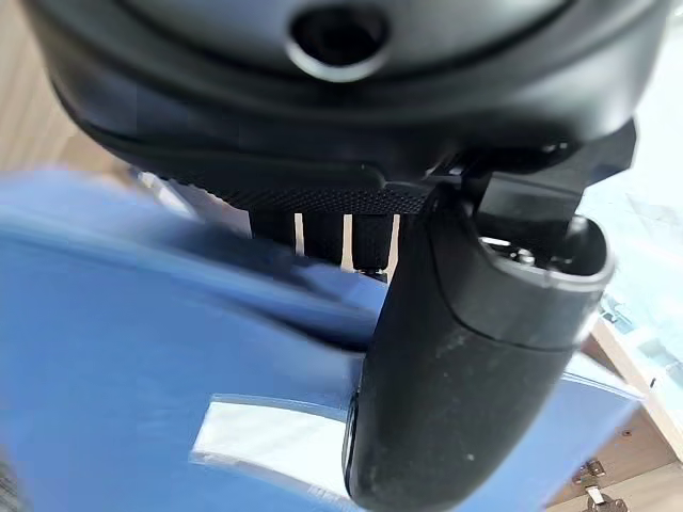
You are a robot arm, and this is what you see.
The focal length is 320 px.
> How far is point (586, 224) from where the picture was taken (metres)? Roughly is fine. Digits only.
0.06
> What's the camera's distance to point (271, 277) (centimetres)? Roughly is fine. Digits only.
9
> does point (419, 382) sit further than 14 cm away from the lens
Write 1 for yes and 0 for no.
0
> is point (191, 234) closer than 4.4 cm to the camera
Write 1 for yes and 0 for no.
0
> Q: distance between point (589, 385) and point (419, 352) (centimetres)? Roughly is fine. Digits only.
10
